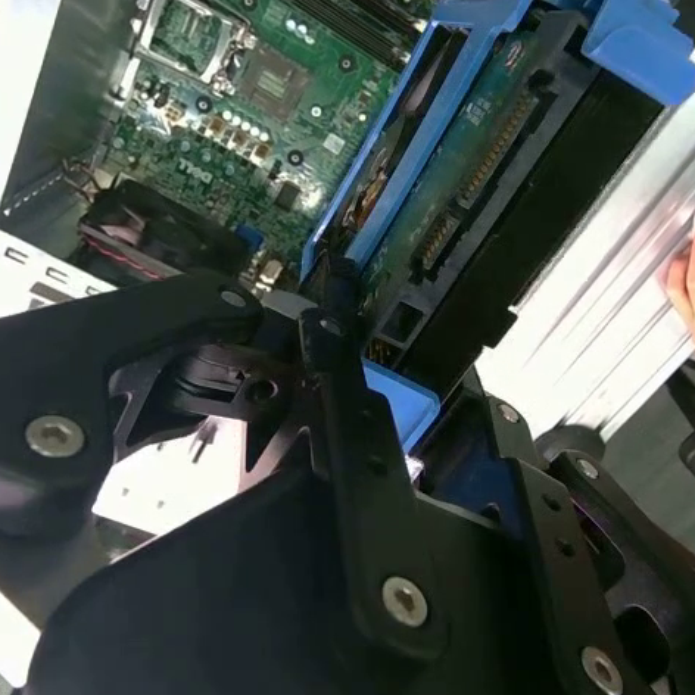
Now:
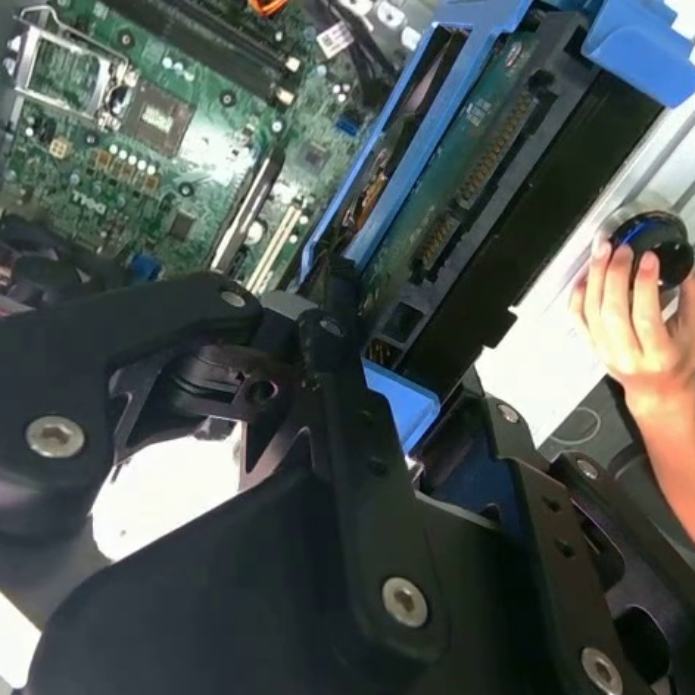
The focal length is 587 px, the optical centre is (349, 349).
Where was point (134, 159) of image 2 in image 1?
[247, 126]
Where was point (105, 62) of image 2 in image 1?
[226, 24]
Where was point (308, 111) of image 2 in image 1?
hidden
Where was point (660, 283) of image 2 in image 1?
out of view
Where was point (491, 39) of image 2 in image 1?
moved
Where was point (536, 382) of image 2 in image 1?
[624, 359]
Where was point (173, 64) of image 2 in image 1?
[296, 26]
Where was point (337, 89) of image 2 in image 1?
hidden
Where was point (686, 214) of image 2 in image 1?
out of view
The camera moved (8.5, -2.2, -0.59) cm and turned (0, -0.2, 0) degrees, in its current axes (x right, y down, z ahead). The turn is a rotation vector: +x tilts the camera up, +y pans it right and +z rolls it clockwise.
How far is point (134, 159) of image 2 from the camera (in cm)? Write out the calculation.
Match in image 1: (247, 126)
Lens distortion: small
Corrected for the turn = (247, 126) rotated by (0, 0.2, 0) degrees = (249, 126)
Disparity in x = 249 - 134 = 115 px
Pixels from centre = 249 - 349 = -100 px
Depth = (focal length * move right - pixels from centre * move ahead) / disparity = (587 * 8.5 - (-100) * (-0.59)) / 115 = (4989.5 - 59) / 115 = 4930.5 / 115 = 42.9 cm
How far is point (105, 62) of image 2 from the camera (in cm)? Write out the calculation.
Match in image 1: (226, 24)
Lens distortion: small
Corrected for the turn = (226, 24) rotated by (0, 0.2, 0) degrees = (228, 24)
Disparity in x = 228 - 105 = 123 px
Pixels from centre = 228 - 349 = -121 px
Depth = (focal length * move right - pixels from centre * move ahead) / disparity = (587 * 8.5 - (-121) * (-0.59)) / 123 = (4989.5 - 71.39) / 123 = 4918.11 / 123 = 40.0 cm
